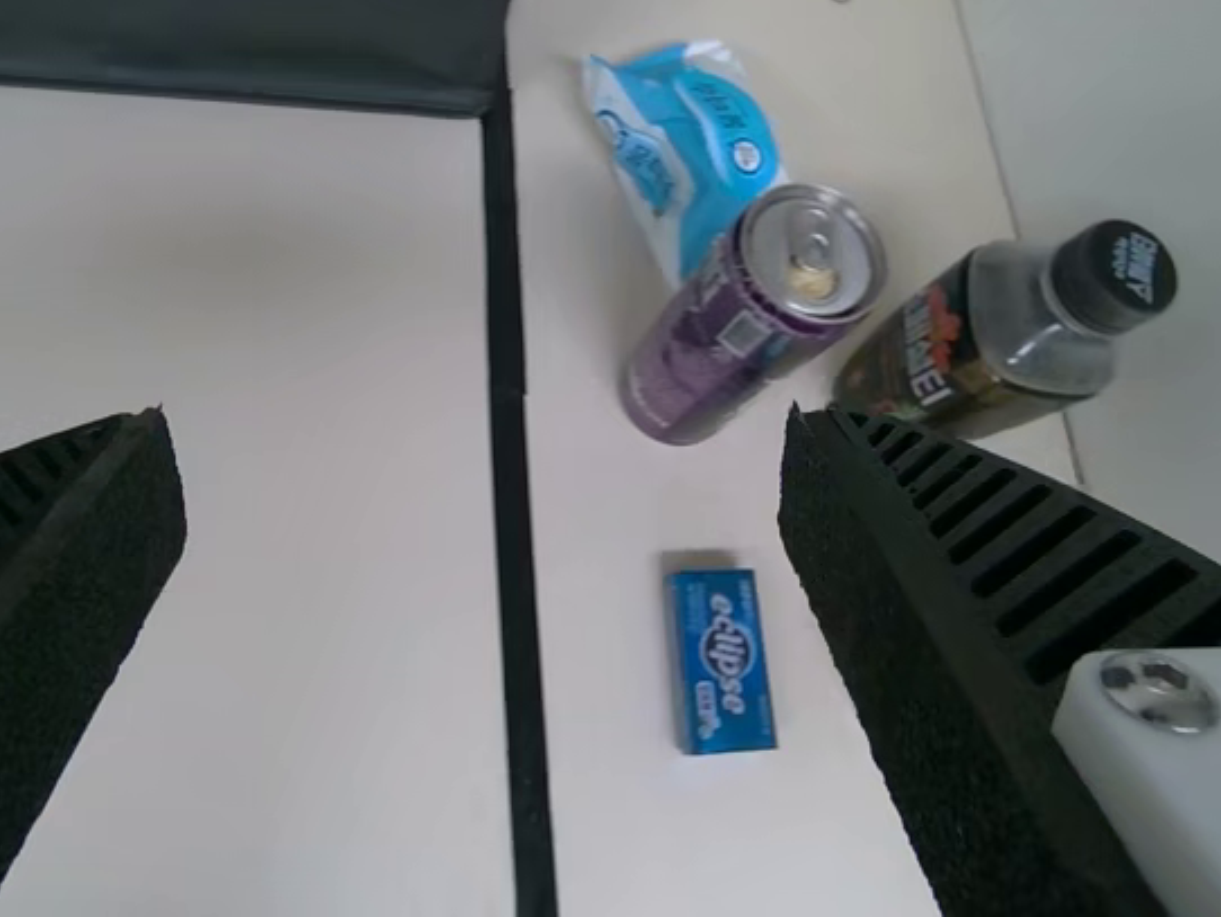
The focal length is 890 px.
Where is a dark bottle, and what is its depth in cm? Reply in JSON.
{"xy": [981, 343], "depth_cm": 34.8}
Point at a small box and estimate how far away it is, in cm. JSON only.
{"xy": [722, 663], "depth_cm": 38.2}
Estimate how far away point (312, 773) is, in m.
0.35
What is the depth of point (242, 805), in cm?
34.4
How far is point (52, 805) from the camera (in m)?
0.33
